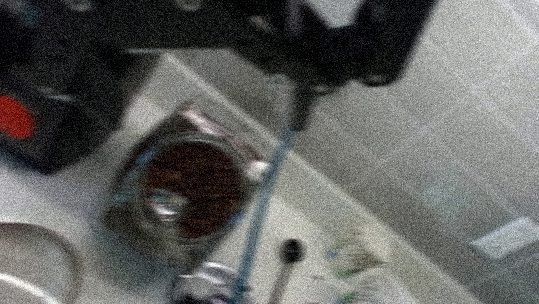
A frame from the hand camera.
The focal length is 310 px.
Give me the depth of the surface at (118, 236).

35.3cm

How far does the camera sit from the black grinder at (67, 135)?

34.6cm

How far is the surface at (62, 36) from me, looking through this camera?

8.0cm

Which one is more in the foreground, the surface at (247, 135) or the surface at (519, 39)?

the surface at (247, 135)

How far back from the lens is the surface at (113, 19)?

8.3cm

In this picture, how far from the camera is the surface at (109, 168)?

45.9cm

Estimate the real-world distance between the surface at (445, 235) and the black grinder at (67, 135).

73.0cm

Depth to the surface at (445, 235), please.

68.1cm

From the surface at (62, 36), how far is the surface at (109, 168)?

42.3cm

